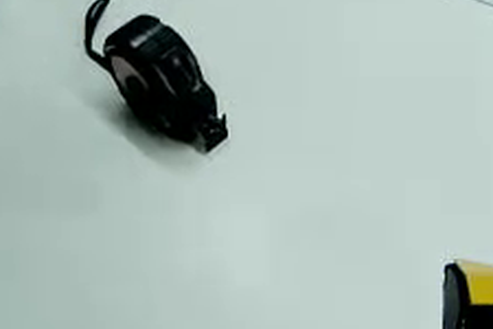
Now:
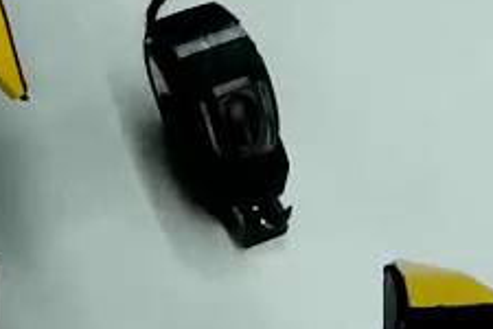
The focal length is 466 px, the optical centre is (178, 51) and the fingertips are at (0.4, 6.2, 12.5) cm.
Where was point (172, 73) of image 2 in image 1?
[134, 58]
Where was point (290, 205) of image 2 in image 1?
[223, 116]
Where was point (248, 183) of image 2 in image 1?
[196, 110]
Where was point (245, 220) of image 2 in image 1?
[201, 134]
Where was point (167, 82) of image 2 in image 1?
[132, 65]
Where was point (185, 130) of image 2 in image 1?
[150, 88]
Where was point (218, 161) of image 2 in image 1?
[176, 100]
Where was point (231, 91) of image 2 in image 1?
[171, 53]
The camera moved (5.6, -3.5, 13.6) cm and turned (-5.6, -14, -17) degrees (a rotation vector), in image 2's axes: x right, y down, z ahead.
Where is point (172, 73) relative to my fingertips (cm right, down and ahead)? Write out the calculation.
Same point in image 1: (134, 58)
Lens distortion: small
Corrected for the turn = (134, 58) rotated by (5.6, 14, 17) degrees = (254, 16)
Parallax in x = 254 - 172 = 82 px
Pixels from centre = 254 - 178 = 76 px
Depth = (focal length * move right - pixels from centre * move ahead) / parallax = (466 * 5.6 - 76 * 13.6) / 82 = (2609.6 - 1033.6) / 82 = 1576 / 82 = 19.2 cm
Right of the camera = (x - centre x) * depth / focal length = (172 - 178) * 19.2 / 466 = -0.2 cm
Down from the camera = (y - centre y) * depth / focal length = (73 - 51) * 19.2 / 466 = 0.9 cm
Offset = (right, down, depth) - fingertips = (-0.2, 0.9, 19.2) - (0.4, 6.2, 12.5) = (-0.6, -5.3, 6.7) cm
Is that point where the fingertips would close? no
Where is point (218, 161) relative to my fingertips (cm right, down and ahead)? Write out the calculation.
Same point in image 1: (176, 100)
Lens distortion: small
Corrected for the turn = (176, 100) rotated by (5.6, 14, 17) degrees = (282, 70)
Parallax in y = 70 - 161 = -91 px
Pixels from centre = 70 - 51 = 19 px
Depth = (focal length * move down - pixels from centre * move ahead) / parallax = (466 * (-3.5) - 19 * 13.6) / (-91) = (-1631 - 258.4) / (-91) = -1889.4 / (-91) = 20.8 cm
Right of the camera = (x - centre x) * depth / focal length = (218 - 178) * 20.8 / 466 = 1.8 cm
Down from the camera = (y - centre y) * depth / focal length = (161 - 51) * 20.8 / 466 = 4.9 cm
Offset = (right, down, depth) - fingertips = (1.8, 4.9, 20.8) - (0.4, 6.2, 12.5) = (1.4, -1.3, 8.3) cm
Is that point where the fingertips would close? no
